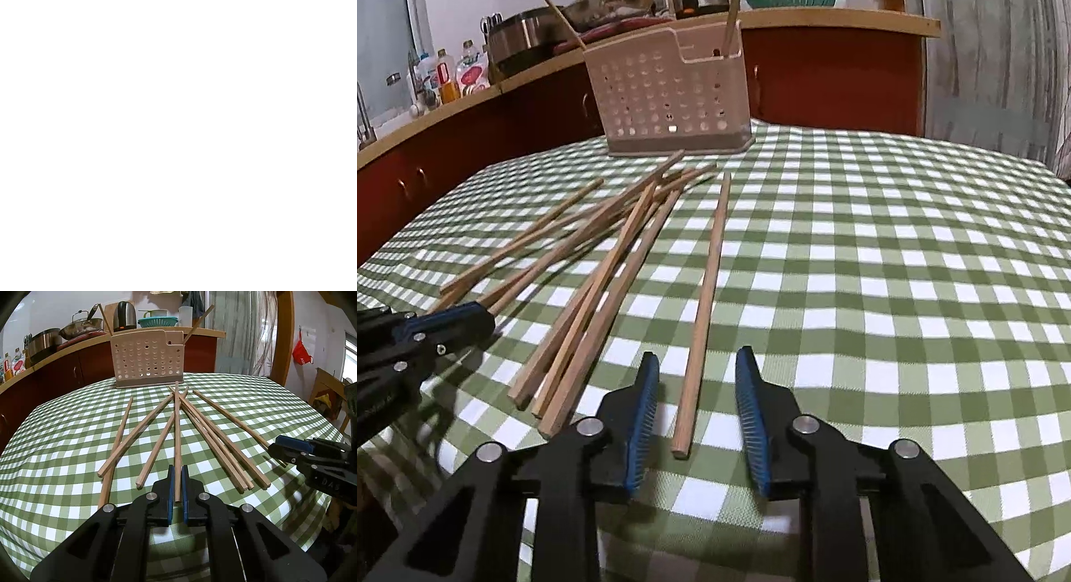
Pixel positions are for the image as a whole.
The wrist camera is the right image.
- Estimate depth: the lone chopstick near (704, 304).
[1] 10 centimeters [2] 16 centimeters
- [2]
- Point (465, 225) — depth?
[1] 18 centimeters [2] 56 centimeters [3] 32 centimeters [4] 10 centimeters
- [3]
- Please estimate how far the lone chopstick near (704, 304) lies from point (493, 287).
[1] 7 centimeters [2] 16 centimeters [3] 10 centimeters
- [2]
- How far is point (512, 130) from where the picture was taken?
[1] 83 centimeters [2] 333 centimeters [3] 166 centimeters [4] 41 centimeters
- [1]
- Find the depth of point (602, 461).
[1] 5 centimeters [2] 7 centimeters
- [2]
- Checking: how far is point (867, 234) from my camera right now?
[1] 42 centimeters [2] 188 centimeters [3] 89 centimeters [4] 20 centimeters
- [4]
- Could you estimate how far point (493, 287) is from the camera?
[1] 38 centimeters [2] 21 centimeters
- [2]
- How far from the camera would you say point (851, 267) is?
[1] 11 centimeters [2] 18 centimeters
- [2]
